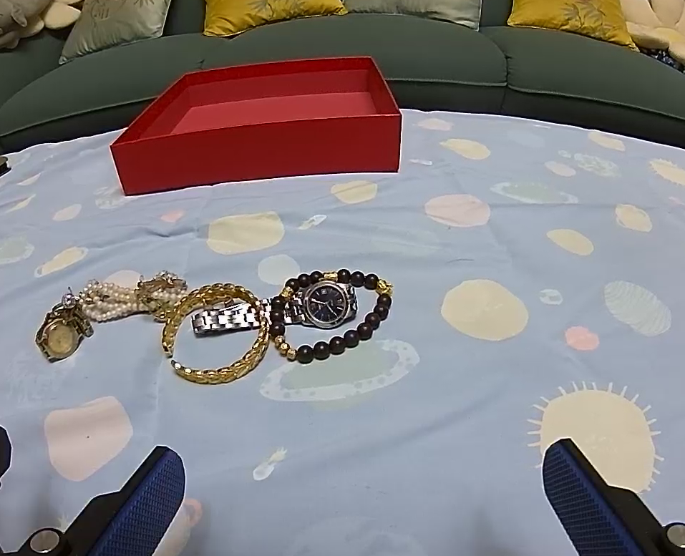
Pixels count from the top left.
1. Is the light blue patterned cloth @ 610,253 or is point 188,403 the farther one from the camera?
the light blue patterned cloth @ 610,253
2. Depth difference? the empty red box @ 258,128 vs. point 174,285.
7.8 centimetres
3. From this vantage point, how far off is the silver watch @ 326,305?
22.5 centimetres
4. Along the optical axis, what's the offset from point 17,508 to the gold watch @ 60,339?
7.2 centimetres
5. Can you tell if point 112,114 is more than 70 centimetres away from the camera?
yes
6. Estimate how far from the lens point 527,306 is.
22.8 centimetres
7. Does the gap between the lens and point 248,362 exceed 34 centimetres?
no
